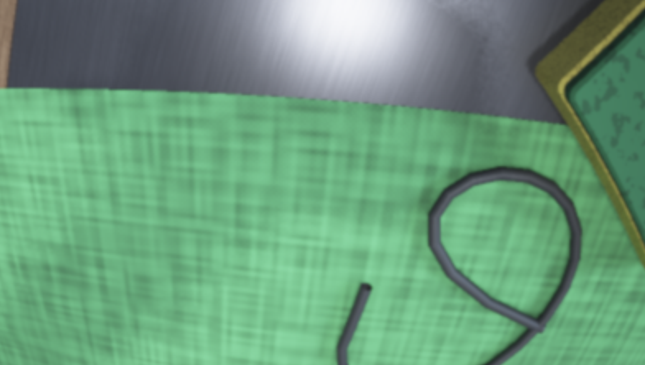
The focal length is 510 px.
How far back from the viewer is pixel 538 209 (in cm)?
15.6

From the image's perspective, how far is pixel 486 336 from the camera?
179mm

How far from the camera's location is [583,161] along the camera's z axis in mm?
149

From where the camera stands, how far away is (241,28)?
134mm

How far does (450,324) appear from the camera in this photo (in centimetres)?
17.7

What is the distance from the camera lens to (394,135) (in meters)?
0.15

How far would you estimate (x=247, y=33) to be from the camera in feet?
0.44

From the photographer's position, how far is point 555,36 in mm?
133
